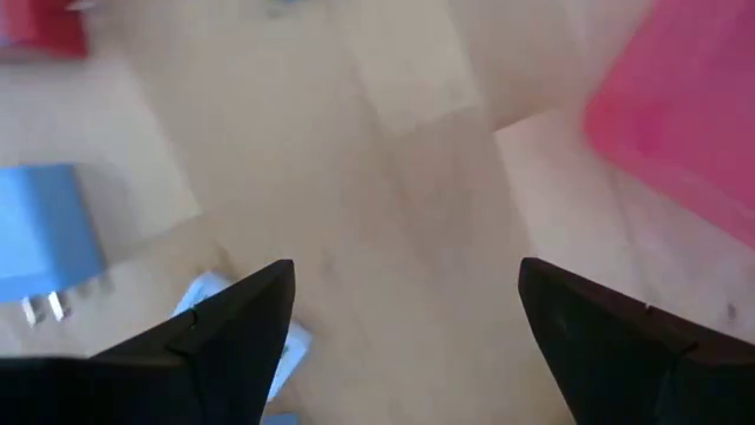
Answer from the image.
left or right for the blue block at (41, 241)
left

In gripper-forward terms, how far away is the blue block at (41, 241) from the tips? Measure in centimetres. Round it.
5

